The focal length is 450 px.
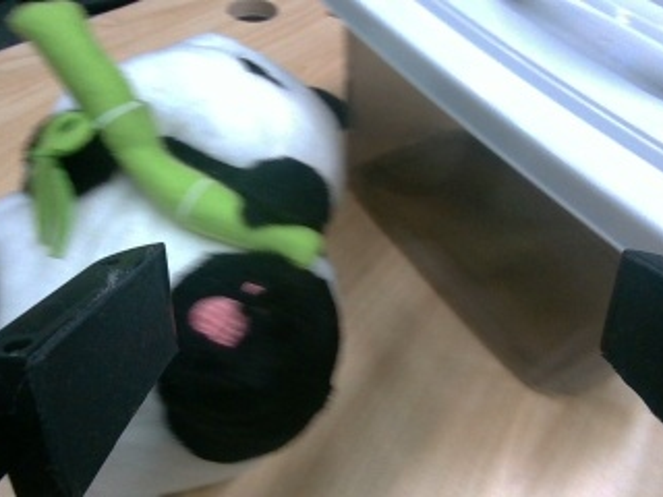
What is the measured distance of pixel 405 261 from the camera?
0.27 meters

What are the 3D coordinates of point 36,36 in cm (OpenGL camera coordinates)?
(-9.3, 6.7, -14.3)

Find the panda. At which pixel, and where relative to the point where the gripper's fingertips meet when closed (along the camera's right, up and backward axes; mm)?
[218,311], offset (-45, -10, -16)

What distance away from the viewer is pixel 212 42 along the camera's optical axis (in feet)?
0.71

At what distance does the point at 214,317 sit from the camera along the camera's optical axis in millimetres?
128

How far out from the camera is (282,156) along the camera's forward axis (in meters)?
0.17

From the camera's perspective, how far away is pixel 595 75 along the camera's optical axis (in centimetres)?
16.8

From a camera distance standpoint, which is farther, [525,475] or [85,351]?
[525,475]

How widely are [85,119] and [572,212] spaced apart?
0.16 meters

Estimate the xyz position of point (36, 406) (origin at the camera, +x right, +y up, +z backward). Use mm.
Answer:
(-35, -19, -54)

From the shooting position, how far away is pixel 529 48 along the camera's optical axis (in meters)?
0.17

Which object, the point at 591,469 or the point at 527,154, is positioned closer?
the point at 527,154

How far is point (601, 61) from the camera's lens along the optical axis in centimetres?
17.9

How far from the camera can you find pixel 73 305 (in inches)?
2.53

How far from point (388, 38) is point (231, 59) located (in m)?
0.07

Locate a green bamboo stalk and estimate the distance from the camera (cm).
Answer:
(146, 156), 15.4 cm

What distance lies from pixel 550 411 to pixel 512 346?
0.04 m

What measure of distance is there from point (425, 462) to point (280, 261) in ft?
0.41
